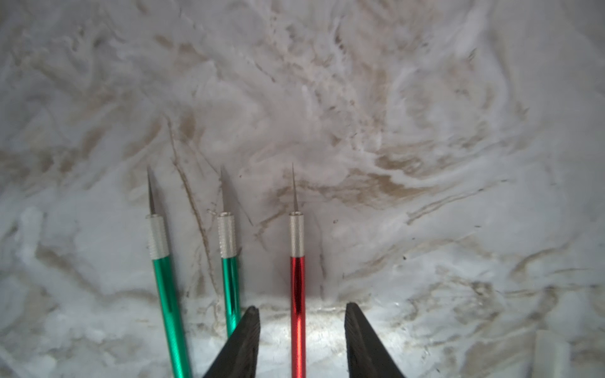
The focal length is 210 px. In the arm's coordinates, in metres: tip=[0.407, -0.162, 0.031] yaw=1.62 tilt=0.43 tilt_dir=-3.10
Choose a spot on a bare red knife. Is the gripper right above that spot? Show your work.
Bare red knife: pixel (297, 277)
Spot straight below the gripper: (299, 299)
Error right in the image ≈ -0.001 m
Error up in the image ≈ 0.010 m
Image right, in the arm's axes = (cos(yaw), sin(yaw)) = (cos(1.62), sin(1.62)) = (-0.049, 0.999)
Image up, in the arm's axes = (-sin(yaw), cos(yaw)) = (-0.999, -0.049)
Move = error right * image right + error up * image up = -0.001 * (-0.049, 0.999) + 0.010 * (-0.999, -0.049) = (-0.010, -0.001) m
Target = tip + move = (0.407, -0.162) + (-0.010, -0.001) = (0.397, -0.163) m
Distance to move = sqrt((-0.010)^2 + (-0.001)^2) = 0.010 m
Lined up (within 0.02 m)? 0.010 < 0.02, so yes
